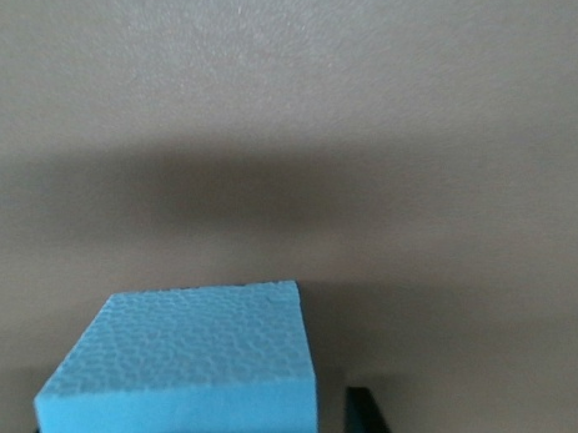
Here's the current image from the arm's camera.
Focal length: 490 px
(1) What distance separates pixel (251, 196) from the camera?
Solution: 14.8 cm
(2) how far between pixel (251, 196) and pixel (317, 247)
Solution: 2.7 cm
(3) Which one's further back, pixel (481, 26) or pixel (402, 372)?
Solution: pixel (402, 372)
